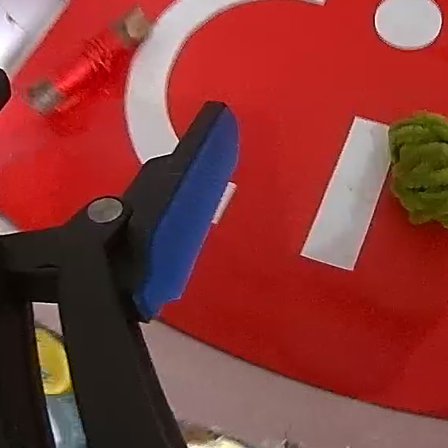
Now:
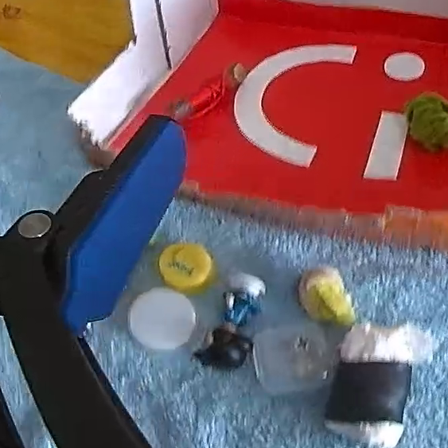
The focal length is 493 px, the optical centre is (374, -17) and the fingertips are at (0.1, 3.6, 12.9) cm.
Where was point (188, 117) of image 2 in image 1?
[55, 108]
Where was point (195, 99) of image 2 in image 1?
[67, 77]
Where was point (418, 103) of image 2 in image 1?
[412, 135]
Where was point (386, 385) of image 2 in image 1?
out of view
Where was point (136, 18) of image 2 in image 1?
out of view
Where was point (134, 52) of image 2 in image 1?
out of view
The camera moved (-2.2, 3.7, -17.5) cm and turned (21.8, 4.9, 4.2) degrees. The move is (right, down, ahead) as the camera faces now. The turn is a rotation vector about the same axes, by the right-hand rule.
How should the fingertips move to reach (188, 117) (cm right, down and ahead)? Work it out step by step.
In image 1: (55, 108)
Lens distortion: large, but it mostly cancels out here
Without the rotation = (55, 108) rotated by (-21.8, -4.9, -4.2) degrees = (-69, 396)
Parallax in y = 396 - 117 = 279 px
Pixels from centre = 396 - (-17) = 413 px
Depth = (focal length × move down - pixels from centre × move ahead) / parallax = (493 × 3.7 - 413 × (-17.5)) / 279 = (1824.1 - (-7227.5)) / 279 = 9051.6 / 279 = 32.4 cm
Right of the camera ≈ -13.2 cm
Down from the camera ≈ 9.5 cm
From the fingertips = (right, down, depth) - fingertips = (-13.2, 9.5, 32.4) - (0.1, 3.6, 12.9) = (-13.3, 5.9, 19.5) cm
If I closed now, would that point be between the fingertips? no
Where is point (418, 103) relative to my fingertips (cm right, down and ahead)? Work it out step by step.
In image 1: (412, 135)
Lens distortion: small
Without the rotation = (412, 135) rotated by (-21.8, -4.9, -4.2) degrees = (394, 377)
Parallax in y = 377 - 103 = 274 px
Pixels from centre = 377 - (-17) = 394 px
Depth = (focal length × move down - pixels from centre × move ahead) / parallax = (493 × 3.7 - 394 × (-17.5)) / 274 = (1824.1 - (-6895)) / 274 = 8719.1 / 274 = 31.8 cm
Right of the camera ≈ 2.9 cm
Down from the camera ≈ 7.9 cm
From the fingertips = (right, down, depth) - fingertips = (2.9, 7.9, 31.8) - (0.1, 3.6, 12.9) = (2.8, 4.3, 18.9) cm
If I closed now, would that point be between the fingertips? no
